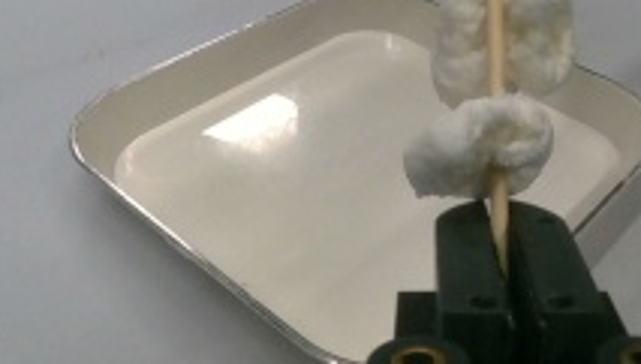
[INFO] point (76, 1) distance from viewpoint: 0.321 meters
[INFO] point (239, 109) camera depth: 0.248 meters
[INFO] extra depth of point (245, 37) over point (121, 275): 0.064 meters
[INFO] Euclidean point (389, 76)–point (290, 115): 0.045 meters
